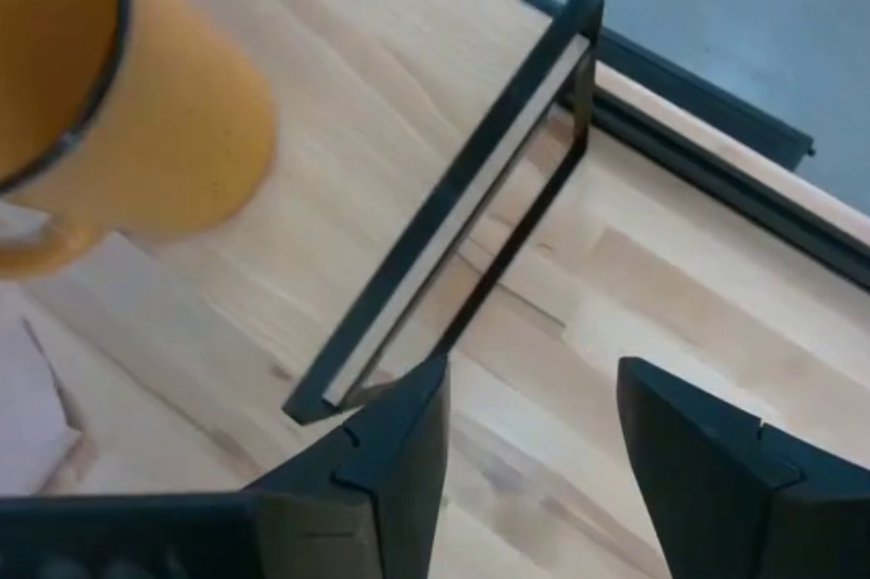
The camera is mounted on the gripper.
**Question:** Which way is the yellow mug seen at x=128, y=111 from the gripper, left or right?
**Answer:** Left.

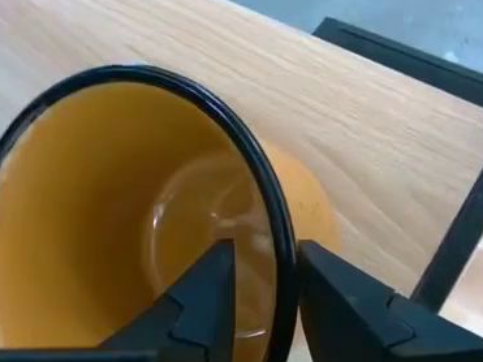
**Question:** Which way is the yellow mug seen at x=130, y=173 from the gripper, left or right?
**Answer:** Left.

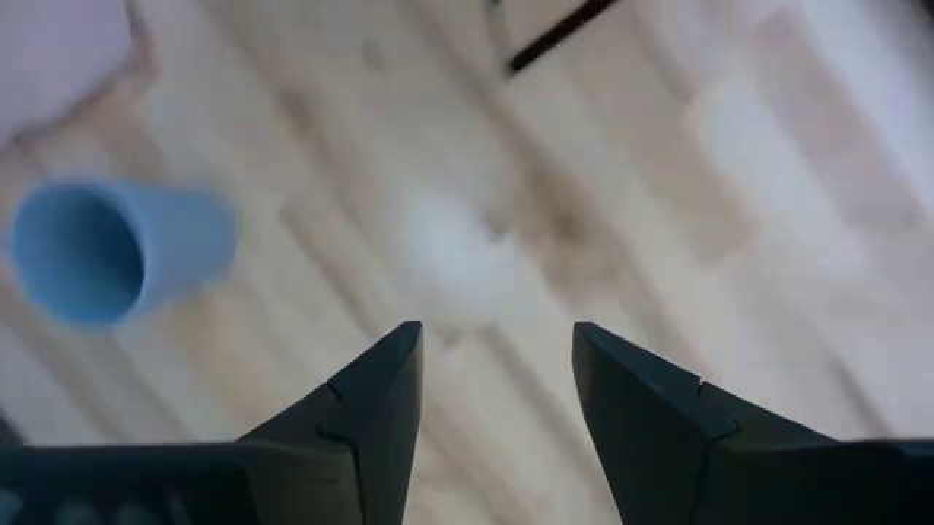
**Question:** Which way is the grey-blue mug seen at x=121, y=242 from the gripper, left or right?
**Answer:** Left.

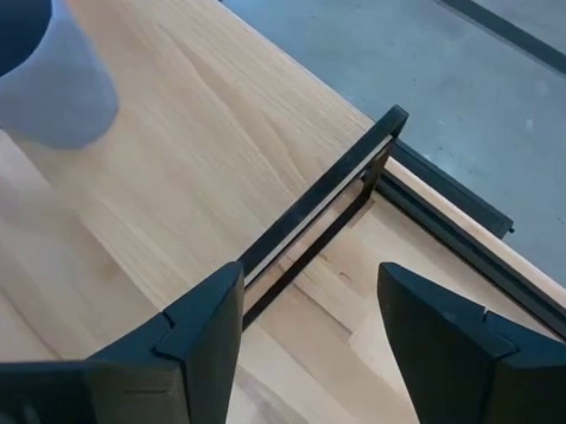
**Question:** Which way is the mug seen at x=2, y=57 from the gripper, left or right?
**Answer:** Left.

